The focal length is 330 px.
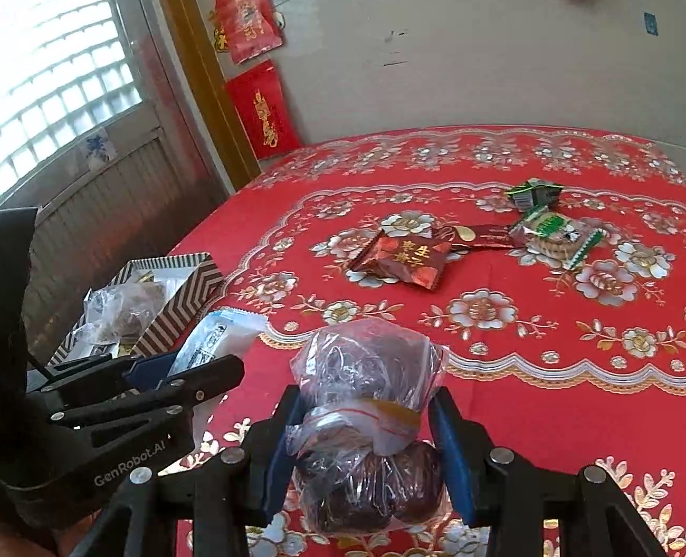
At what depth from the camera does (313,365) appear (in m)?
0.113

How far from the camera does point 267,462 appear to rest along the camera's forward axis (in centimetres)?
7.3

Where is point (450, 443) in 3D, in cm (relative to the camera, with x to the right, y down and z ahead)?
(3.0, 4.7, 8.1)

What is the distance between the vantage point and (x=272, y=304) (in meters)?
0.300

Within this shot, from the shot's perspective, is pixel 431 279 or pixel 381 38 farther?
pixel 381 38

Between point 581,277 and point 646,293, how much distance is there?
0.062m

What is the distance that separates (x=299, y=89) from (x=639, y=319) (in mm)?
787

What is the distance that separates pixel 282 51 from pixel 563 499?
2.829 feet

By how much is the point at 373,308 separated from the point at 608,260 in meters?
0.213

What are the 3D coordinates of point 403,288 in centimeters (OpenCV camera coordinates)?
(5.0, 0.8, 26.5)

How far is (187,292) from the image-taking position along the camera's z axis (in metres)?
0.317

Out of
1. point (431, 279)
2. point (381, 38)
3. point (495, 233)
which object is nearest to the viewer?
point (431, 279)

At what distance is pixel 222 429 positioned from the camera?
0.678 ft

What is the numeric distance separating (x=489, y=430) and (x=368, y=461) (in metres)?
0.104

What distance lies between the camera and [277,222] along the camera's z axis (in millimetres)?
445

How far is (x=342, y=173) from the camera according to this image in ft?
1.702

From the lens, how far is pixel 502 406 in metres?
0.161

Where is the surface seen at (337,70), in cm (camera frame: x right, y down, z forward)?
(-2.1, -47.0, 62.7)

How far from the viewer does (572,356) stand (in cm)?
16.6

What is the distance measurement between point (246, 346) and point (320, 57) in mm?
700

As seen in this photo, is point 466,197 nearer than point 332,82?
Yes

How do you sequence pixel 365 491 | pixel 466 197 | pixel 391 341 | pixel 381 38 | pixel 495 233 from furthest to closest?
pixel 381 38 → pixel 466 197 → pixel 495 233 → pixel 391 341 → pixel 365 491

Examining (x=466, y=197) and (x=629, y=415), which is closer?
(x=629, y=415)
